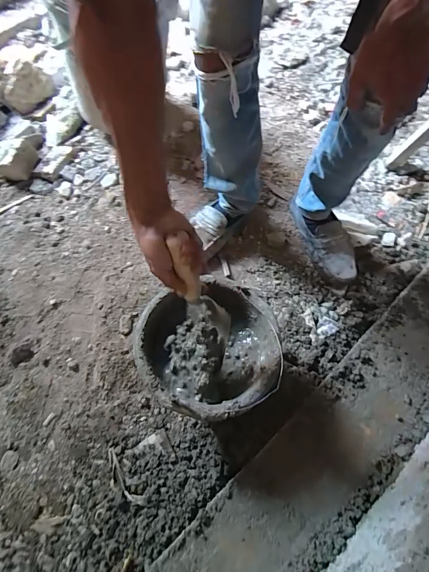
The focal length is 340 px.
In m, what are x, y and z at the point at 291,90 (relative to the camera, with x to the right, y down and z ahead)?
(0.250, -0.633, 1.110)

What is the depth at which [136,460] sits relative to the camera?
652 millimetres

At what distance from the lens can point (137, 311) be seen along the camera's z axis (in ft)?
2.541

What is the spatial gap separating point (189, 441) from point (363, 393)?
0.350 m

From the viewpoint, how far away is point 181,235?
1.458 ft

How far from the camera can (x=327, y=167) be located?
2.171 feet

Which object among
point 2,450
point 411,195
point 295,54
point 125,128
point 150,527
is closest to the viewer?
point 125,128

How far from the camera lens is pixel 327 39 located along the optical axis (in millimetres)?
1199

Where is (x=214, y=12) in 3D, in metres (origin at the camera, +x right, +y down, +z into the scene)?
(0.000, -0.346, 0.432)

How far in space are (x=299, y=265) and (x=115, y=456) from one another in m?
0.581

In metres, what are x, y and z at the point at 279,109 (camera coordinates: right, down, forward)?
(0.211, -0.569, 1.105)

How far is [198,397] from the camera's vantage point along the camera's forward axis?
1.931 feet

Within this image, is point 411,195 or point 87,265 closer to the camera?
point 87,265

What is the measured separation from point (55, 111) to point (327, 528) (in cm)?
124.7

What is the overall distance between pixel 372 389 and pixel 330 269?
274 millimetres

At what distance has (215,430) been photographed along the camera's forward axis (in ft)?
2.186

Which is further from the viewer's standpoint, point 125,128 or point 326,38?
point 326,38

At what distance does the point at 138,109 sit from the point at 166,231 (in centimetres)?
14.2

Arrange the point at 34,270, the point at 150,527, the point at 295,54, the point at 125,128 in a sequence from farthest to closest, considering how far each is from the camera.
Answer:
the point at 295,54
the point at 34,270
the point at 150,527
the point at 125,128

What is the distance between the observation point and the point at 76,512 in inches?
24.57

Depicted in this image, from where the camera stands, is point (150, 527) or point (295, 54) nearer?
point (150, 527)

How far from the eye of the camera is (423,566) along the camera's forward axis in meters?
0.344

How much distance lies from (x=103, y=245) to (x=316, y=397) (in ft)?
1.981
